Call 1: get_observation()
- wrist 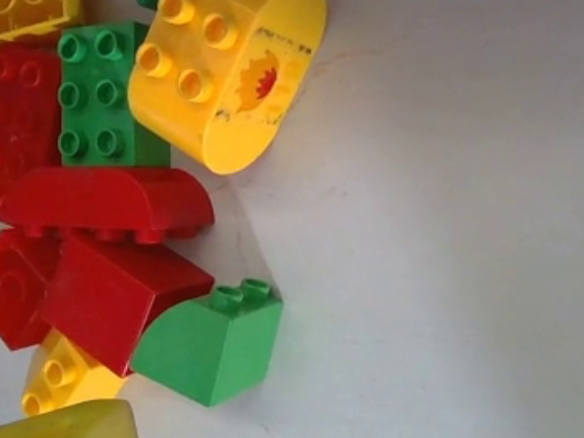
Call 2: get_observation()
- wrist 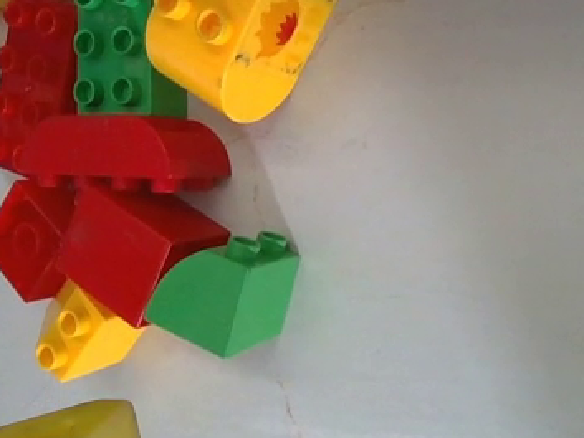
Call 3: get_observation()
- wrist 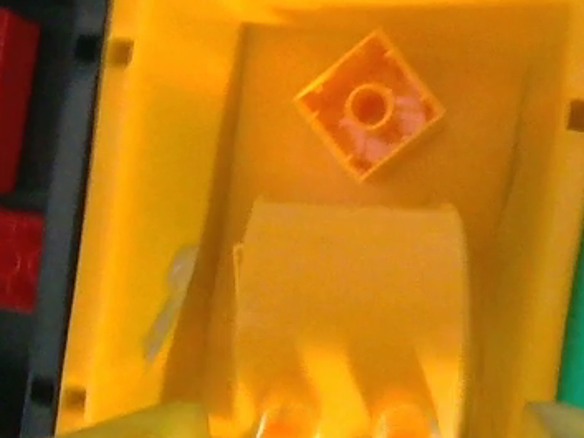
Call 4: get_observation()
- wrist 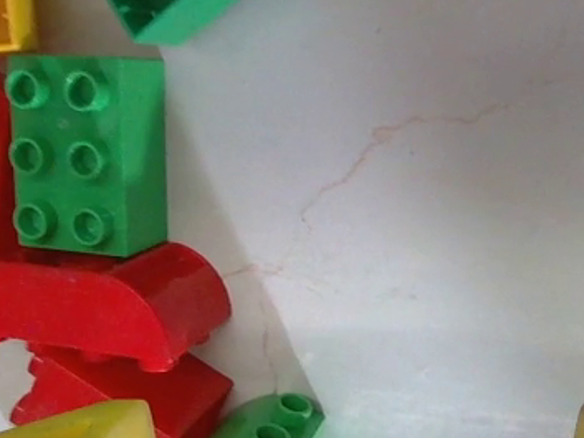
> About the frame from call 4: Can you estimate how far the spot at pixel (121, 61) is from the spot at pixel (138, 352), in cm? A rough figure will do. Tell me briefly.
7 cm or so.
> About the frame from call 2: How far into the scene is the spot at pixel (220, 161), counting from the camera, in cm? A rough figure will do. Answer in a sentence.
I'd say 22 cm.
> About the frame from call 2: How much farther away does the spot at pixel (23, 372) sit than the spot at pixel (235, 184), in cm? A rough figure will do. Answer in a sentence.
The gap is 6 cm.
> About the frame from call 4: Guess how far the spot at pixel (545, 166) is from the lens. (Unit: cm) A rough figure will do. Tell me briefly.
Roughly 14 cm from the viewpoint.
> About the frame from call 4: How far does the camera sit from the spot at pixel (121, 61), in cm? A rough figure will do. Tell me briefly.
Approximately 15 cm.
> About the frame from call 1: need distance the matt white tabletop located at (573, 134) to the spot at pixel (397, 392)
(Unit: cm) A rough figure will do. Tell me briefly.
About 9 cm, straight-line.
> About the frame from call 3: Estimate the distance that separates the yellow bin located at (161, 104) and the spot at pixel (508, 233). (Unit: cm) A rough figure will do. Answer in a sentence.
I'd say 11 cm.
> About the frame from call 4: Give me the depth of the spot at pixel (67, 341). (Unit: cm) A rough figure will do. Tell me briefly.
16 cm, roughly.
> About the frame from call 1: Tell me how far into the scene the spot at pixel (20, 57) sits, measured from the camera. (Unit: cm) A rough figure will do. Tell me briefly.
Close to 24 cm.
